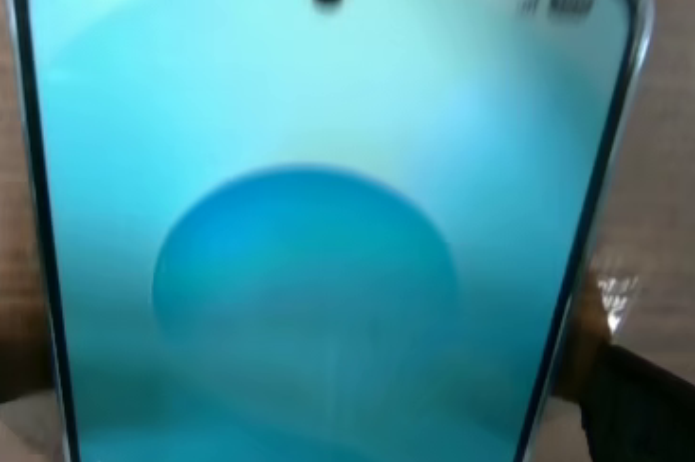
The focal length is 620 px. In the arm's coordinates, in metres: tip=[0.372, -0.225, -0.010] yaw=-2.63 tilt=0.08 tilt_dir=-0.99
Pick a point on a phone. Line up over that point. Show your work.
Phone: pixel (324, 110)
Where the gripper would land: (288, 378)
Gap right in the picture ≈ 0.004 m
Gap up in the picture ≈ 0.045 m
Picture right, in the arm's axes = (cos(yaw), sin(yaw)) = (cos(-2.63), sin(-2.63)) = (-0.872, -0.490)
Picture up, in the arm's axes = (-sin(yaw), cos(yaw)) = (0.490, -0.872)
Move = gap right × picture right + gap up × picture up = 0.004 × (-0.872, -0.490) + 0.045 × (0.490, -0.872) = (0.019, -0.041) m
Goal = tip + move = (0.372, -0.225) + (0.019, -0.041) = (0.391, -0.266) m
Distance to move = √(0.019² + (-0.041)²) = 0.045 m
Lined up already (within 0.02 m)? 0.045 ≥ 0.02, so no
